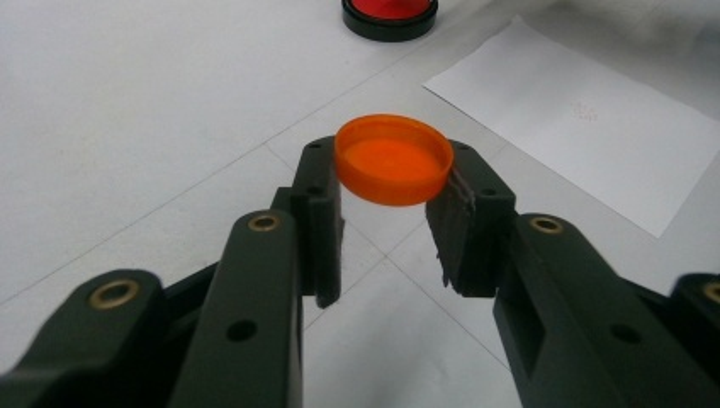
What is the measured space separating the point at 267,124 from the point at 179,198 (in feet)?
0.204

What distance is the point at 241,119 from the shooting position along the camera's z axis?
8.26 inches

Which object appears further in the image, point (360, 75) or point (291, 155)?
point (360, 75)

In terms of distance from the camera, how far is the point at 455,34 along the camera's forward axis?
26.1 centimetres

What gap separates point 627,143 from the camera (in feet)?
0.676

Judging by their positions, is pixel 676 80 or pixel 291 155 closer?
pixel 291 155

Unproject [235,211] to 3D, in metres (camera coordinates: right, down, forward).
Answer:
(-0.060, 0.003, 0.176)

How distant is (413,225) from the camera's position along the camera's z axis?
17.4 cm

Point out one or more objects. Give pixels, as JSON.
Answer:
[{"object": "small round orange cap", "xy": [393, 158]}]

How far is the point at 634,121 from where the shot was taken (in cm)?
21.6

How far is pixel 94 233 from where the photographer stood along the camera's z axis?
16.7cm

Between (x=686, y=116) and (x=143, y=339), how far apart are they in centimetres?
29.0

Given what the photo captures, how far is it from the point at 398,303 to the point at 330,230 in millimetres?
81

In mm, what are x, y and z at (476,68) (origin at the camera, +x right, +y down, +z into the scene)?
(76, -89, 240)

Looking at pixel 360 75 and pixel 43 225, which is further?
pixel 360 75

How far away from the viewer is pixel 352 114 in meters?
0.214

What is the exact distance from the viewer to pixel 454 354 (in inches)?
5.59

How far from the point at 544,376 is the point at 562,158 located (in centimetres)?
16.5
